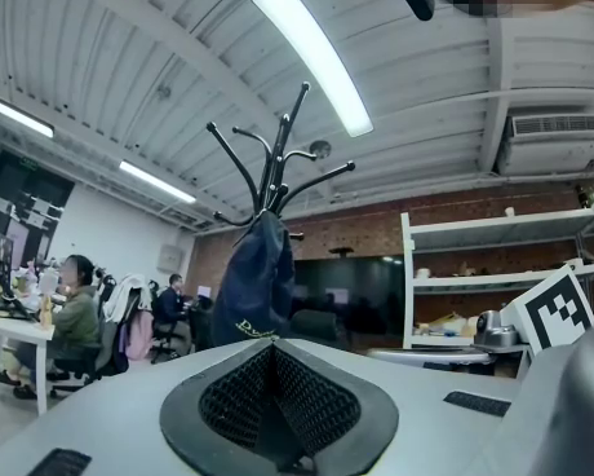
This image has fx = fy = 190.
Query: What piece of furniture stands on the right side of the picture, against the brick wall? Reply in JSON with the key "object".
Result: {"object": "shelving unit"}
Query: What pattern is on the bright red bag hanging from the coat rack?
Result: The hanging item is dark navy blue, not red.
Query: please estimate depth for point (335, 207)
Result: Around 2.75 m
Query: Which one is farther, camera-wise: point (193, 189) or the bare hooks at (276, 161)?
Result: Point (193, 189)
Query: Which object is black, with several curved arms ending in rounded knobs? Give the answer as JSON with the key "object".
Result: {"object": "coat rack"}
